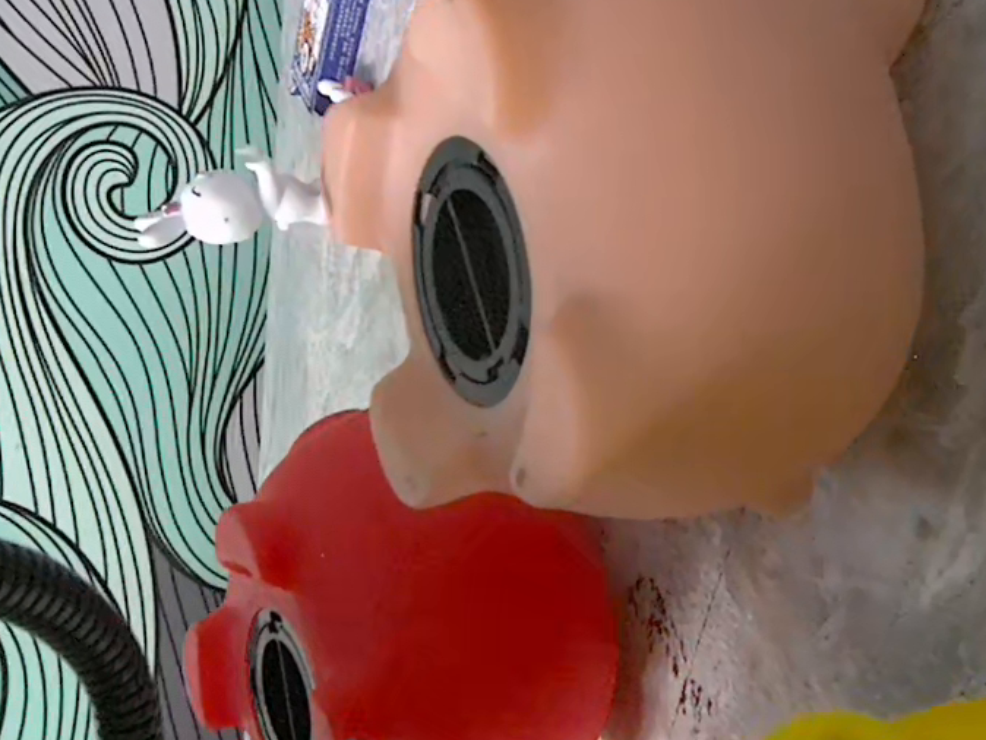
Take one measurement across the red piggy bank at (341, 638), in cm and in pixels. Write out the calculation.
Actual size: about 11.8 cm
Edges: (185, 668), (607, 587)
Apparent size = sqrt((607 - 185)^2 + (668 - 587)^2) = 430 px
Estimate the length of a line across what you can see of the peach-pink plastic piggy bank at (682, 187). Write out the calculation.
Actual size: about 11.0 cm
Edges: (327, 181), (917, 191)
Apparent size = sqrt((917 - 327)^2 + (191 - 181)^2) = 590 px
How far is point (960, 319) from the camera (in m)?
0.196
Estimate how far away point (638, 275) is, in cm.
14.5
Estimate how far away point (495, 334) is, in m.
0.165
